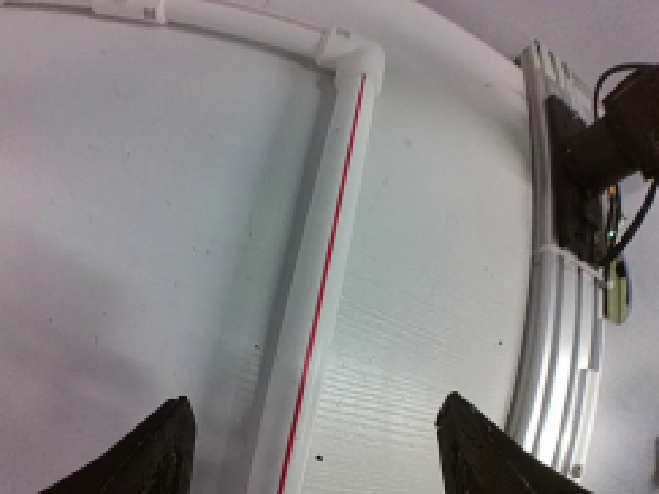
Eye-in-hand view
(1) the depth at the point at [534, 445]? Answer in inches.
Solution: 7.4 in
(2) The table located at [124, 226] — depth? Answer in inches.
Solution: 6.8 in
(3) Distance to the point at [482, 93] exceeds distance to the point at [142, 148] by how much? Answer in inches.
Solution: 4.5 in
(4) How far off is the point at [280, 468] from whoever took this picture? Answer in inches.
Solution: 5.4 in
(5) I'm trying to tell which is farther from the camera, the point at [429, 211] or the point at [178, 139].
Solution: the point at [429, 211]
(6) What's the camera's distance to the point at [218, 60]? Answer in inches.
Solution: 8.9 in
